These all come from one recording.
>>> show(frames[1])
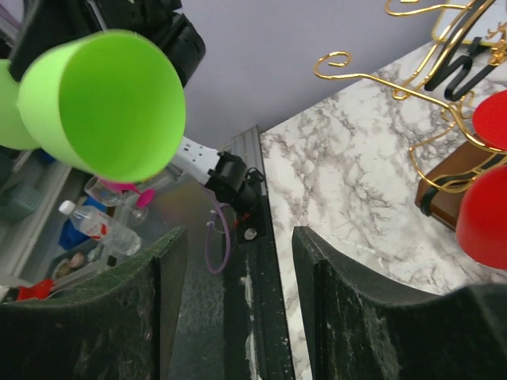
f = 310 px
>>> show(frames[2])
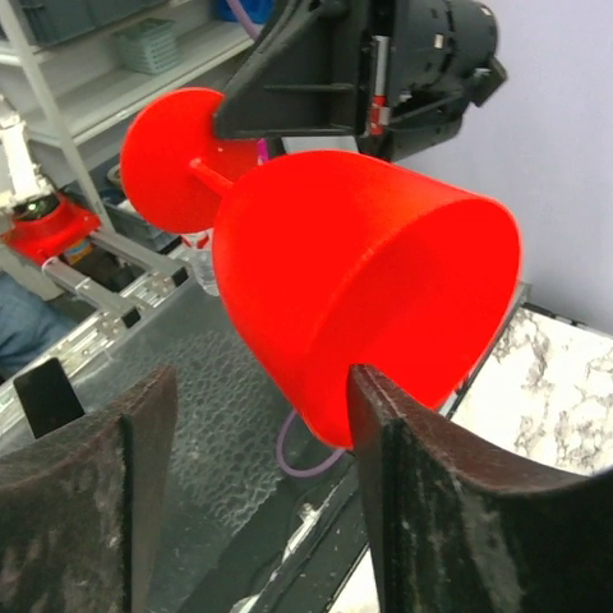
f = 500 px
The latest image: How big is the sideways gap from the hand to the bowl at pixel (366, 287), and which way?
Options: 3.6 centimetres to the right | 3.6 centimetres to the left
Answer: 3.6 centimetres to the right
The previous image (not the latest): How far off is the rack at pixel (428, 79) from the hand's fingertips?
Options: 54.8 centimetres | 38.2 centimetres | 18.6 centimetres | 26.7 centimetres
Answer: 26.7 centimetres
